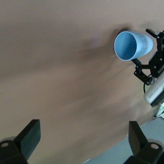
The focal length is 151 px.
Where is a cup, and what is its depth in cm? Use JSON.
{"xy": [131, 45], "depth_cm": 45.1}
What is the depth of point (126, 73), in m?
0.55
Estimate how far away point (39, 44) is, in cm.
30.9
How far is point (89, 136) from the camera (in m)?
0.66
